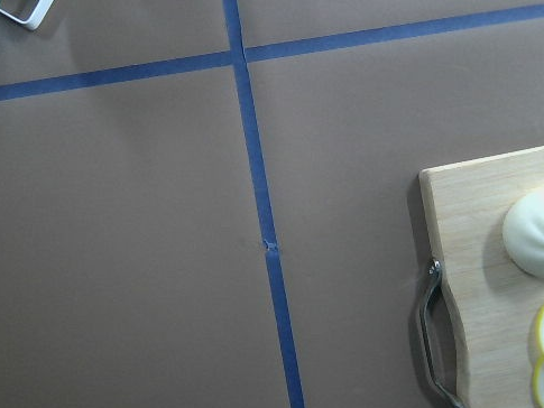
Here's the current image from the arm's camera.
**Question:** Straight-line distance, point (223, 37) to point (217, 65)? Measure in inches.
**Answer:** 0.8 inches

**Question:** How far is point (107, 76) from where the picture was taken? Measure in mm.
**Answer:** 348 millimetres

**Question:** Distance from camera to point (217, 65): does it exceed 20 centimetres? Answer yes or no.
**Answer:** Yes

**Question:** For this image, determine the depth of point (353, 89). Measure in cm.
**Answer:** 36.5 centimetres

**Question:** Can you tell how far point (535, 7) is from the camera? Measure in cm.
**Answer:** 37.8 centimetres

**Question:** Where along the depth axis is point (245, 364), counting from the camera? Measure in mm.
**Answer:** 362 millimetres

